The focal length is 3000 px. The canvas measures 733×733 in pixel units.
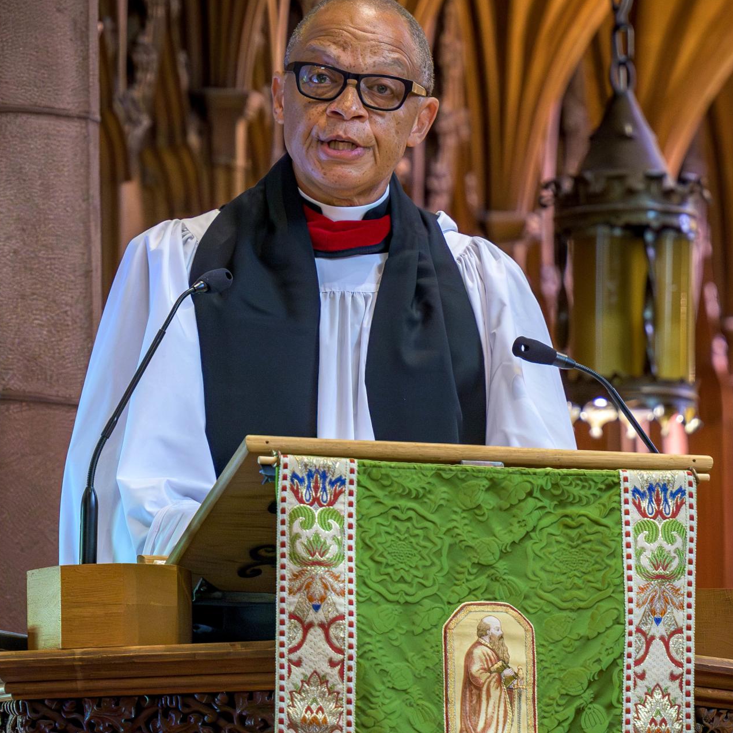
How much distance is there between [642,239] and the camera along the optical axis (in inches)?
549

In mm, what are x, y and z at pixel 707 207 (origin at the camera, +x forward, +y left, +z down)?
(31540, -3580, -1669)

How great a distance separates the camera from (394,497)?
4262 mm

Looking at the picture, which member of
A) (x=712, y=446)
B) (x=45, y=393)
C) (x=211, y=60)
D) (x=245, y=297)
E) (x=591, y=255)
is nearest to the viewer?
(x=245, y=297)

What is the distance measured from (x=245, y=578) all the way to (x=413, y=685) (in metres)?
0.65

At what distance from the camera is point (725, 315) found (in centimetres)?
3197

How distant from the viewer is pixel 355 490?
4.22 m

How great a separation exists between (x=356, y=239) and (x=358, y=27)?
0.47 m

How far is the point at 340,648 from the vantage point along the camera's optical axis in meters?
4.19

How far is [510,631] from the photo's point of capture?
4294 millimetres

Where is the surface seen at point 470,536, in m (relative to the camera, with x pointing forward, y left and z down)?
(4.31, -0.15, 0.24)

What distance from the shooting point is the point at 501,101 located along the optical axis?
26866 millimetres

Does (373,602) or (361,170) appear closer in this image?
(373,602)

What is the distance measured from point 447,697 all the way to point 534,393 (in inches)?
74.1

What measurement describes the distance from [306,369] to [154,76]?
1615 cm

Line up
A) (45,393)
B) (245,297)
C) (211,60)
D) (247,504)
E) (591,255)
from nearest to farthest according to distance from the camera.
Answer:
(247,504) → (245,297) → (45,393) → (591,255) → (211,60)

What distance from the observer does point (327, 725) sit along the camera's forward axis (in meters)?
4.14

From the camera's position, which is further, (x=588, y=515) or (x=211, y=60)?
(x=211, y=60)

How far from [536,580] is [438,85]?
21.7 metres

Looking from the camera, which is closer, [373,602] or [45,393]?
[373,602]

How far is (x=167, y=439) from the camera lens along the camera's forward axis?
539cm

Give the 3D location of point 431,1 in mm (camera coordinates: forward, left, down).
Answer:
(24419, -529, -2968)

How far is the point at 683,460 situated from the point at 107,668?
92 cm
